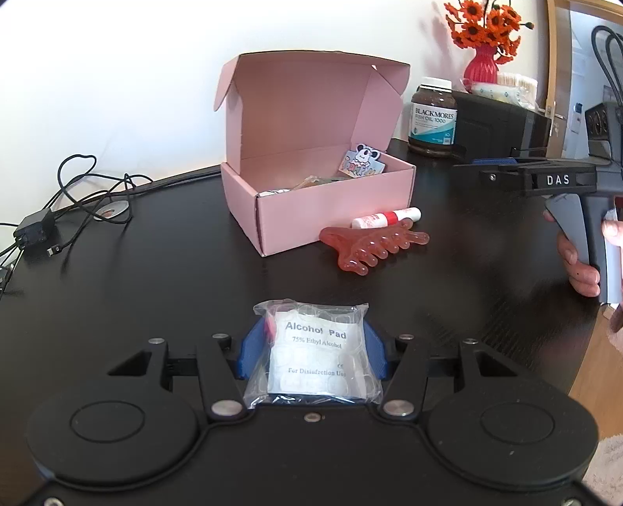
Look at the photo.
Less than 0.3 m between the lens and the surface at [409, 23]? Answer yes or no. No
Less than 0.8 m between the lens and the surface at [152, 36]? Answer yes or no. Yes
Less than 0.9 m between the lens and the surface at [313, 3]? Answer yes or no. Yes
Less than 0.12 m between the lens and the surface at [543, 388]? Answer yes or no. Yes
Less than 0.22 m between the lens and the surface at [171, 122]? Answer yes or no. No
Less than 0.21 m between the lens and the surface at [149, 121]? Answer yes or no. No
